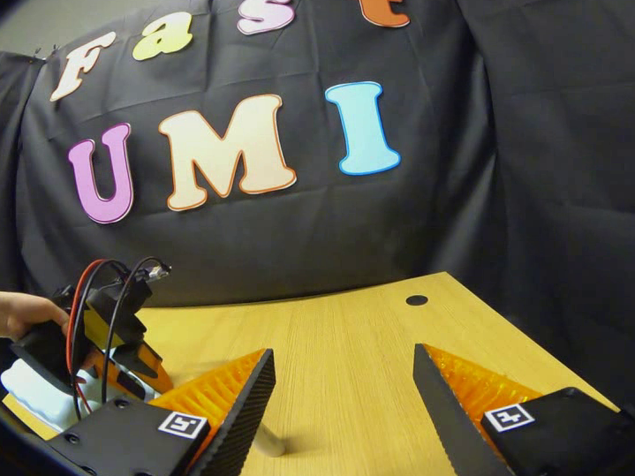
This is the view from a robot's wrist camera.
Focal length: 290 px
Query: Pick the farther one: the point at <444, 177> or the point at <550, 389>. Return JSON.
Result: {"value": "point at <444, 177>"}
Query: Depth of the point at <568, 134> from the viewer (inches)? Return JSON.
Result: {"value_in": 17.4}
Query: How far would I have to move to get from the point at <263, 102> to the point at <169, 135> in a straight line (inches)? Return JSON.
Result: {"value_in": 11.2}
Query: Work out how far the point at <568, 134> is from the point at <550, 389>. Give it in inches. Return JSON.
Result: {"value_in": 25.1}
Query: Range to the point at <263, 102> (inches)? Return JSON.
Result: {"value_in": 26.6}
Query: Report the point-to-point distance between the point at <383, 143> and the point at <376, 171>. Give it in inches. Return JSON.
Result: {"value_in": 3.5}
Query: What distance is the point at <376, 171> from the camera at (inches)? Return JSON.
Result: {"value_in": 28.0}
